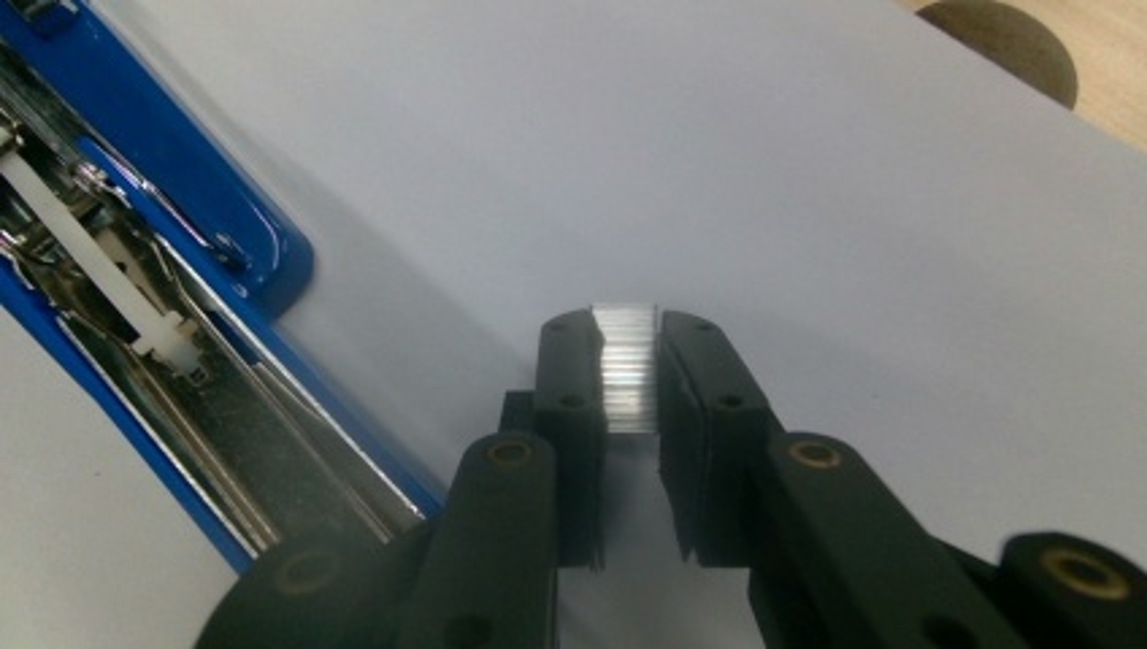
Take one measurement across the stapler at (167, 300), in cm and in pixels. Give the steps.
Real span ≈ 4.8 cm
Edges: (77, 379), (274, 207)
Apparent span = sqrt((274 - 77)^2 + (379 - 207)^2) = 262 px
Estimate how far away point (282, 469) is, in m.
0.081
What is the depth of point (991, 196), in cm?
12.8
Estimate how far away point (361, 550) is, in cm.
5.6
